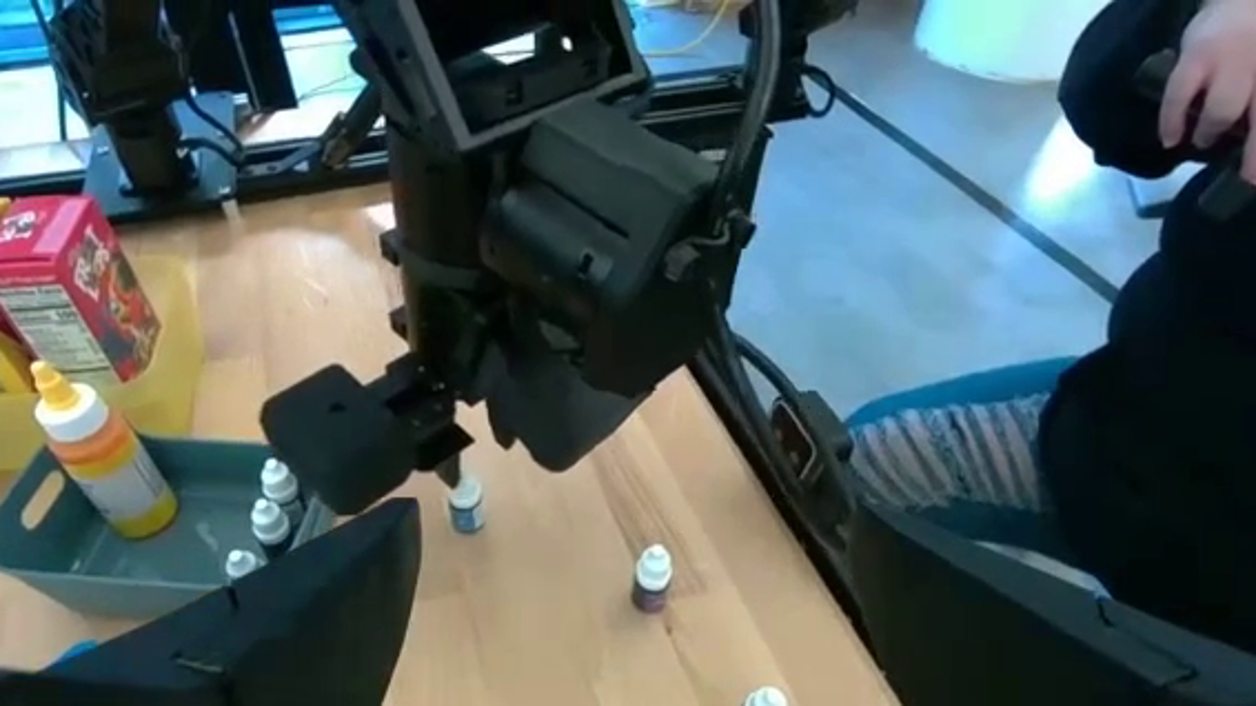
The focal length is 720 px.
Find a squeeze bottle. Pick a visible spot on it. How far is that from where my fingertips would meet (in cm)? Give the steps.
Where the fingertips would meet: at (632, 532), depth ≈ 11.0 cm
Squeeze bottle: at (94, 442), depth ≈ 35.5 cm
Ahead = object depth - fingertip depth = 35.5 - 11.0 = 24.5 cm
Right of the fingertips ≈ -24.5 cm
Down from the fingertips ≈ -0.1 cm
Distance = √(ahead² + right² + down²) = √(24.5² + (-24.5)² + (-0.1)²) = 34.6 cm
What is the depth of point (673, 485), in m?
0.442
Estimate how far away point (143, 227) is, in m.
0.618
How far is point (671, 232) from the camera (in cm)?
18.8
